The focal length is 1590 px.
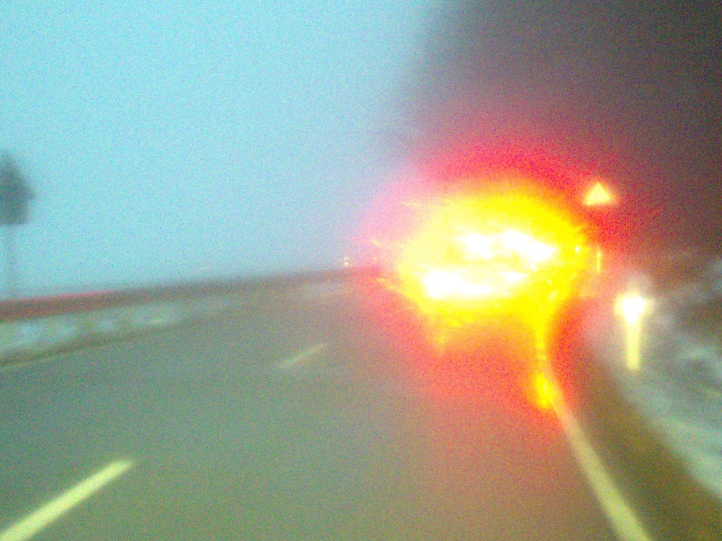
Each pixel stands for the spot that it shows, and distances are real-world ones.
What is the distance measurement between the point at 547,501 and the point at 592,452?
86.5 inches

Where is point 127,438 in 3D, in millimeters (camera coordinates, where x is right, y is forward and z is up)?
(-1750, 11934, -1250)

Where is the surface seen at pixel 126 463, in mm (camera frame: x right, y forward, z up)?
(-1540, 10453, -1256)

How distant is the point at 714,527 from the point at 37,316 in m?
15.0

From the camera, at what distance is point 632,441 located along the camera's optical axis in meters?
11.7

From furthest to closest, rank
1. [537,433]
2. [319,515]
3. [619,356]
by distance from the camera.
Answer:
[619,356] > [537,433] > [319,515]

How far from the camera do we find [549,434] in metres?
12.1

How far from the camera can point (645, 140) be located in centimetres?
4203

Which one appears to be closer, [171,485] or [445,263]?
[171,485]

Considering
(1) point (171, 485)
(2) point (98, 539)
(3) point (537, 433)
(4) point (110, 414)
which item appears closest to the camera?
(2) point (98, 539)

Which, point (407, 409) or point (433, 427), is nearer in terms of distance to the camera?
point (433, 427)

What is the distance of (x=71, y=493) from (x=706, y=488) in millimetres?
3695

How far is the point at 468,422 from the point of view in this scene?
502 inches

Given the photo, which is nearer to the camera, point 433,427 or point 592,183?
point 433,427

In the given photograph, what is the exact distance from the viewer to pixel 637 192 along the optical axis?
1662 inches

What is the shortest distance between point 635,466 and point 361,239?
39.1 metres

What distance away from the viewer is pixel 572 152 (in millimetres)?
42349

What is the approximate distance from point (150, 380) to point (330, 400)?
2.89 metres

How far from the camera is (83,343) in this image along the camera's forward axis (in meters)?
22.0

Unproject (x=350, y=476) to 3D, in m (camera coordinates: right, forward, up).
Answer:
(-0.07, 10.05, -1.29)

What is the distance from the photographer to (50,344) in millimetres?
21250

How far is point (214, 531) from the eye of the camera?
8157 mm

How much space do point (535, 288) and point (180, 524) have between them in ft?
65.2
